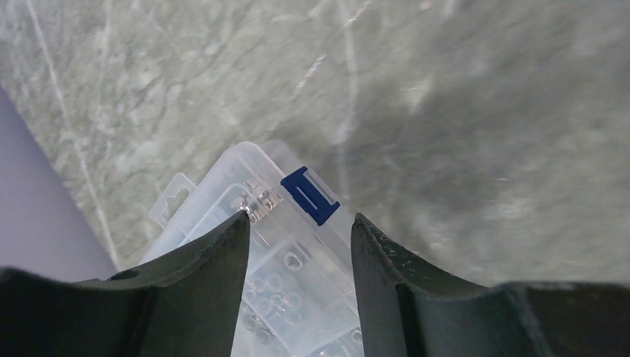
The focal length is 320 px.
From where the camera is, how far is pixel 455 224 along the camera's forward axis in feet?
0.529

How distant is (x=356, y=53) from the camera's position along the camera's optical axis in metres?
0.155

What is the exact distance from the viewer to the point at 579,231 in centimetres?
14.2

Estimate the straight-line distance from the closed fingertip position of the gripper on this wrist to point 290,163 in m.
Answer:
0.043

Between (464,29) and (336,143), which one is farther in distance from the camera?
(336,143)

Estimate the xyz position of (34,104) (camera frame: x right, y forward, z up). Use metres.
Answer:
(-0.227, 0.257, 0.062)

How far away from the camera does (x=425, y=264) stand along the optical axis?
0.288ft

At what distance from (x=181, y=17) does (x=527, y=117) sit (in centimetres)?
18.7

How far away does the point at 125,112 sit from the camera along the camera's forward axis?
22.3 centimetres

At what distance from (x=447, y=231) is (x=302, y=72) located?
0.364 feet

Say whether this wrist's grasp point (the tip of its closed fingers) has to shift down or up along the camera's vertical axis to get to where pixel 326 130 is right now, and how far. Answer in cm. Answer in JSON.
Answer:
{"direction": "up", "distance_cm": 4.4}

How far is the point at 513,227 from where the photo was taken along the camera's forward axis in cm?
15.1

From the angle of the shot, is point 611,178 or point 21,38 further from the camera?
point 21,38

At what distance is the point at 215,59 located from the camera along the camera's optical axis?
0.605 ft

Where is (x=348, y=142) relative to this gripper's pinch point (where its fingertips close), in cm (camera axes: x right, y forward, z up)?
(2.4, 2.0, 3.7)

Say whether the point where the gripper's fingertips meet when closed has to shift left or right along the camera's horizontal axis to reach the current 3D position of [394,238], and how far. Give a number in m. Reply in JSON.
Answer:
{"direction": "right", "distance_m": 0.050}

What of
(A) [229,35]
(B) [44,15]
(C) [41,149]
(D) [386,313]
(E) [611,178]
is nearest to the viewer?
(D) [386,313]

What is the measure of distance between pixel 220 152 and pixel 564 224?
18.5 cm

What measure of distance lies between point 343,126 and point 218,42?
8.6cm

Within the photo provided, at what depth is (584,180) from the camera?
0.135m

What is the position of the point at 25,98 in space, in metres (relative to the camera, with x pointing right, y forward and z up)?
(-0.236, 0.259, 0.067)

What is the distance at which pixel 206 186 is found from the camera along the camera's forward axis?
20.3cm

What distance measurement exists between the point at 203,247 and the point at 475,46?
0.441ft

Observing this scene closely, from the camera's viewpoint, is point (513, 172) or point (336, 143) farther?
point (336, 143)

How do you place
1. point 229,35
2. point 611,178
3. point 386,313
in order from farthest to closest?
point 229,35 → point 611,178 → point 386,313

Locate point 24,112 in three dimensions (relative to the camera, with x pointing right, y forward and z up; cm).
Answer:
(-24.1, 26.4, 5.7)

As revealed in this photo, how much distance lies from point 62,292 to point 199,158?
176 millimetres
